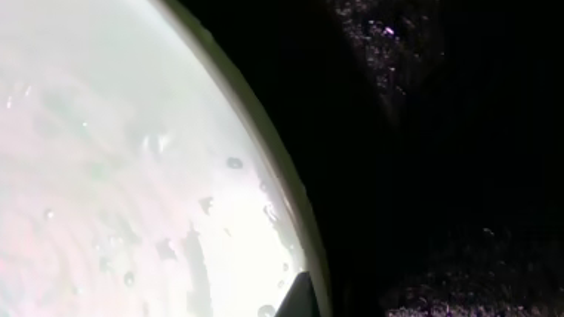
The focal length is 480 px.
Operator: Nearer to camera: the surface at 157,83, or the surface at 22,304? Answer in a sentence.
Robot: Of the surface at 157,83 and the surface at 22,304, nearest the camera position is the surface at 157,83.
Operator: Nearer to camera: the surface at 122,249, or the surface at 135,30? Answer in a sentence.
Robot: Of the surface at 122,249 and the surface at 135,30, nearest the camera position is the surface at 135,30.
Operator: Nearer to camera: the surface at 49,311, or the surface at 196,248? Answer in a sentence.
Robot: Of the surface at 49,311 and the surface at 196,248, nearest the camera position is the surface at 196,248.
Operator: What depth would a depth sensor at the camera report for the surface at 234,279? Answer in a sentence.
Robot: The image puts the surface at 234,279 at a depth of 10.6 cm.
